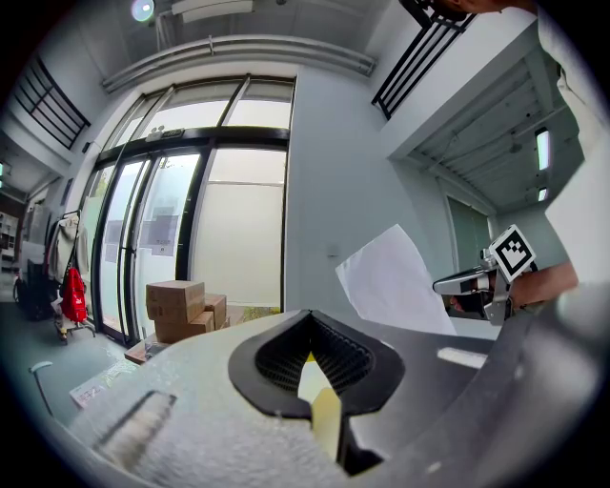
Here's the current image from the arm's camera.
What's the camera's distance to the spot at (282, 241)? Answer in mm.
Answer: It's 1300 mm away.
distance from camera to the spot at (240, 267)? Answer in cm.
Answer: 124.6 cm or so.
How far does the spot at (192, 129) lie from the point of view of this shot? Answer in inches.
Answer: Estimated at 49.6 in.
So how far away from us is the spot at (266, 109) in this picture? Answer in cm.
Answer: It's 164.9 cm away.
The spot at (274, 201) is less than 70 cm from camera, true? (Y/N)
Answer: N.
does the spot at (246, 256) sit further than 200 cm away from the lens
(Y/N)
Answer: N.
